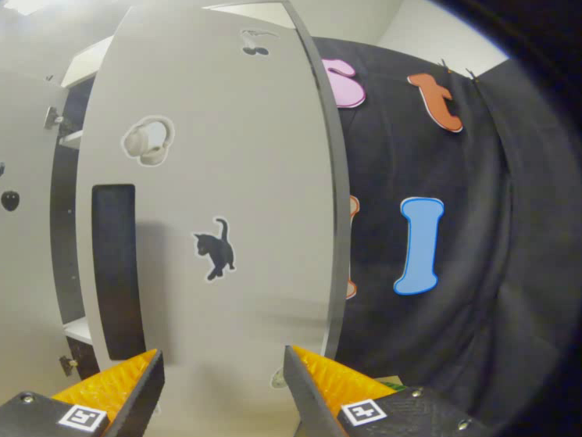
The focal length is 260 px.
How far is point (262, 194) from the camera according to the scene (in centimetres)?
25.8

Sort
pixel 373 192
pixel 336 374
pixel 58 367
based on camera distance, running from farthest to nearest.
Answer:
1. pixel 373 192
2. pixel 58 367
3. pixel 336 374

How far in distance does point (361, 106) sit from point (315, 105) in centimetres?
48.6

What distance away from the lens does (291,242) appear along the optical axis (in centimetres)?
26.8

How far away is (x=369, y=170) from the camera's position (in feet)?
2.184

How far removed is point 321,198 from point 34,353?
1.835 ft

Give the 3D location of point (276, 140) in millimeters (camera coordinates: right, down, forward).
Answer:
(-11, -97, 264)

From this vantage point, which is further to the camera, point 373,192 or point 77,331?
point 373,192

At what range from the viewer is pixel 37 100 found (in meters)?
0.235

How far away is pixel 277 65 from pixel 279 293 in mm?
317

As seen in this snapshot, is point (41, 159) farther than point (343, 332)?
No

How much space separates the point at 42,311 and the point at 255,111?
51.3 centimetres

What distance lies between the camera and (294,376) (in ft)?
0.382

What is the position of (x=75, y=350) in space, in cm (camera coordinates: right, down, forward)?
(-43.4, 31.3, 30.4)

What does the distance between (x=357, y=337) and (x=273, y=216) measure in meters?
0.616

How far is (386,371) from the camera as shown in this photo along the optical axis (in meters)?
0.669

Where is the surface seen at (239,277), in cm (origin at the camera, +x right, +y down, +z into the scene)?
(-5.3, 7.1, 25.1)

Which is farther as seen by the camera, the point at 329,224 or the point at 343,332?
the point at 343,332

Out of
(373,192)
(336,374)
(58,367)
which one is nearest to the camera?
(336,374)

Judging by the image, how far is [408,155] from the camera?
67.1 centimetres

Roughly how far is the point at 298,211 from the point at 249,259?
78 millimetres

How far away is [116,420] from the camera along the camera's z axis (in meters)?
0.045

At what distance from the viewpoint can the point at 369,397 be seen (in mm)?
81
